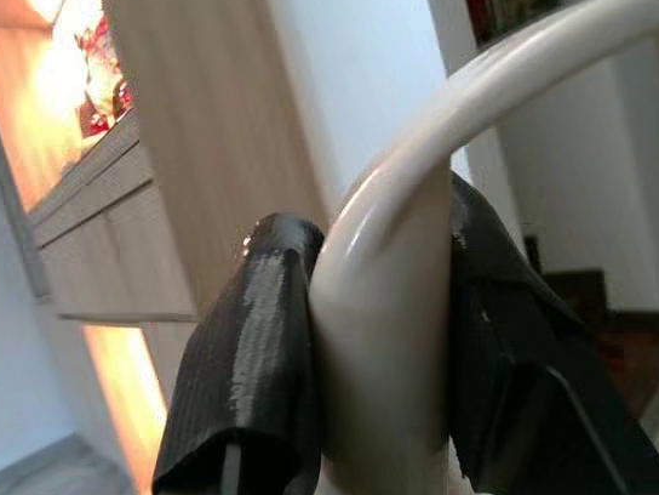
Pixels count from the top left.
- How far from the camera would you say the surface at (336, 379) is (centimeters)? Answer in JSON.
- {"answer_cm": 6.9}
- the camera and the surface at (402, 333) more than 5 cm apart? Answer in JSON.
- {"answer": true}
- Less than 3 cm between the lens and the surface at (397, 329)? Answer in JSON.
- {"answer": false}
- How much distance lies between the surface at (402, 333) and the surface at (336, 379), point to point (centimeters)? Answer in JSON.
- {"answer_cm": 1.2}
